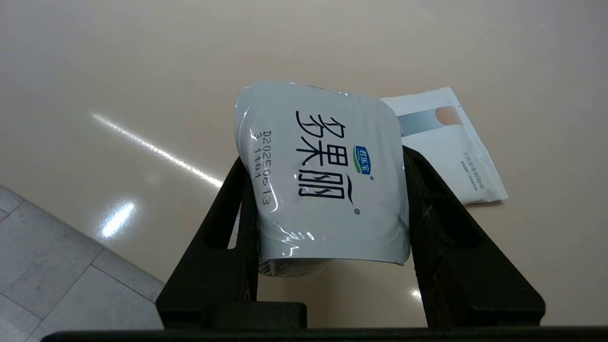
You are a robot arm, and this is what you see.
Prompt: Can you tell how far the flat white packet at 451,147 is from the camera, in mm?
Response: 222 millimetres

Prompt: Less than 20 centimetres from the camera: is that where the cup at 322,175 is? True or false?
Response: true

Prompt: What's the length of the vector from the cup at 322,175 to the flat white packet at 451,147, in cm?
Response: 16.1 centimetres

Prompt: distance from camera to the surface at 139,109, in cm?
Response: 21.5 centimetres

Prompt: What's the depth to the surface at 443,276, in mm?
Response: 82 millimetres

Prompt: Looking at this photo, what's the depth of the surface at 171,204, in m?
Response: 0.188 metres

